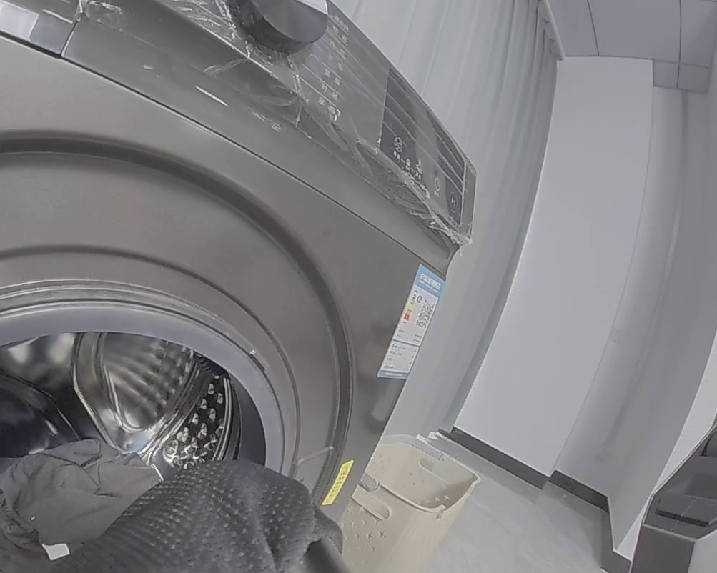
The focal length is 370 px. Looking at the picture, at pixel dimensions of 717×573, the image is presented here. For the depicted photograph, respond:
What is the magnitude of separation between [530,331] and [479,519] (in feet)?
4.049

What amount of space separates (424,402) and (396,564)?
135.2cm

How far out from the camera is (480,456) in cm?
227.4

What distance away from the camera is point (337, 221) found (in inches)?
9.69

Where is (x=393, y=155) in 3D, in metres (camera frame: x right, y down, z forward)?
(0.027, -0.093, 0.262)

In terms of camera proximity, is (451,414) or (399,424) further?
(451,414)

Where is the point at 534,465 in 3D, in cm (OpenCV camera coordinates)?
(112.7, 106.3, 212.1)

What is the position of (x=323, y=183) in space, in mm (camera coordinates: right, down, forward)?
(-20, -64, 227)

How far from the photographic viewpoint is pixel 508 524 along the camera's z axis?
1.442 meters

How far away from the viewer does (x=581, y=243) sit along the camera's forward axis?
7.263 ft

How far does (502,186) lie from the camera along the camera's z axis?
6.395 feet

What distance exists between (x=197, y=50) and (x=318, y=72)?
0.075 metres

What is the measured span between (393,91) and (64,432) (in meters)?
0.555

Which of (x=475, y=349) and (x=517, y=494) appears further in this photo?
(x=475, y=349)

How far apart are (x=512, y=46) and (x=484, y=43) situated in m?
0.381

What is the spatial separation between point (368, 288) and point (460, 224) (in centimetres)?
13.3

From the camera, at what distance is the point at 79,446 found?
0.306m

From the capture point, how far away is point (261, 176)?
191 millimetres

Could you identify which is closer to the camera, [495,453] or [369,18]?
[369,18]

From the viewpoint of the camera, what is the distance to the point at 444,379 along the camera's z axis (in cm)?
206.1

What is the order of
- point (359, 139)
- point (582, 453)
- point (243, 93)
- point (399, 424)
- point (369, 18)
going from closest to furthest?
point (243, 93), point (359, 139), point (369, 18), point (399, 424), point (582, 453)

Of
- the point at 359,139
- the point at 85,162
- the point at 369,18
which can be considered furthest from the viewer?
the point at 369,18

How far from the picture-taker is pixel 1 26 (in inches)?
3.10
